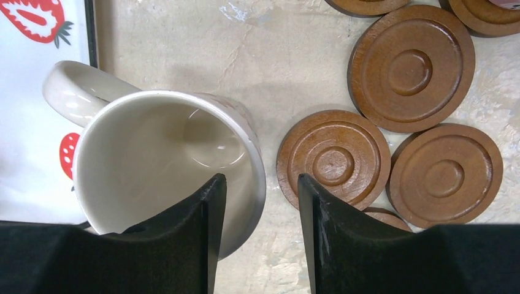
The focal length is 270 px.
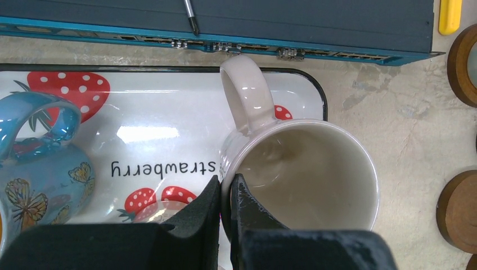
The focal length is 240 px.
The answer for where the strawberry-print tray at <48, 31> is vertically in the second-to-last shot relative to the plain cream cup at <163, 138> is up.
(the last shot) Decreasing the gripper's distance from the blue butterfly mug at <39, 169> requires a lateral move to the left.
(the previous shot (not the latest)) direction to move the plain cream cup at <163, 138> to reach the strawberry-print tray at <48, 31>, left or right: left
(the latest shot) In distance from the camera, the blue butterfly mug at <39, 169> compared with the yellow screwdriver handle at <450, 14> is closer.
